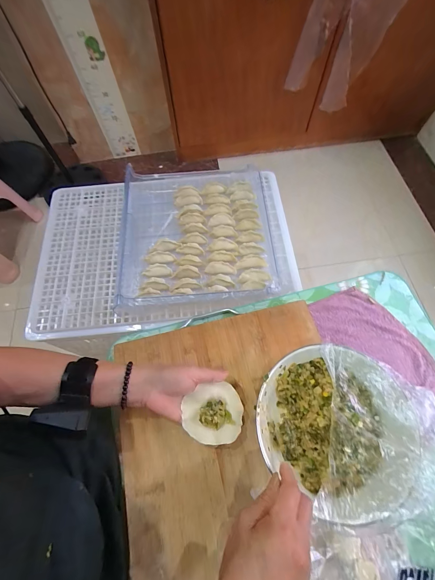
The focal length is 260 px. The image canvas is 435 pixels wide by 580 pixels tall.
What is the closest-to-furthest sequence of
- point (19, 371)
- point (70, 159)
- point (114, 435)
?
point (19, 371), point (114, 435), point (70, 159)

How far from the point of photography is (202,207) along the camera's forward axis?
0.727 metres

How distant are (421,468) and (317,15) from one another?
1.227m

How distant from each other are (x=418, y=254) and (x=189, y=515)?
1.243 meters

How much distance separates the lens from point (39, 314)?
0.618 metres

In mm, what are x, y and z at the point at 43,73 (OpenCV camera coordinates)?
(-631, -785, 958)

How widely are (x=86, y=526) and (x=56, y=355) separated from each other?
0.775ft

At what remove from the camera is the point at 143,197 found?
74.9 cm

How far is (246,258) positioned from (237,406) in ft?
1.182

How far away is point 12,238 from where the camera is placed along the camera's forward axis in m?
1.165

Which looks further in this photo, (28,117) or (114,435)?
(28,117)

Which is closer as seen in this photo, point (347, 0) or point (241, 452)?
point (241, 452)

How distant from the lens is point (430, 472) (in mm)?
304

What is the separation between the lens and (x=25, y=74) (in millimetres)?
846

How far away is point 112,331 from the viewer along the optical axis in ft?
1.994

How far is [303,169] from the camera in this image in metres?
1.388

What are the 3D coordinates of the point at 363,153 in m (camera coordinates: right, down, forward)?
(0.725, -0.675, 1.308)

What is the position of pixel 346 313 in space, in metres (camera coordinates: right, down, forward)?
(0.246, 0.045, 0.505)

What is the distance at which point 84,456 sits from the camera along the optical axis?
15.53 inches

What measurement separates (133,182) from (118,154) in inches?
27.52

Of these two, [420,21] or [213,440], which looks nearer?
[213,440]

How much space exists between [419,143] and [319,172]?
21.04 inches

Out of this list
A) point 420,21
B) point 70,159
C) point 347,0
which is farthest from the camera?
point 70,159
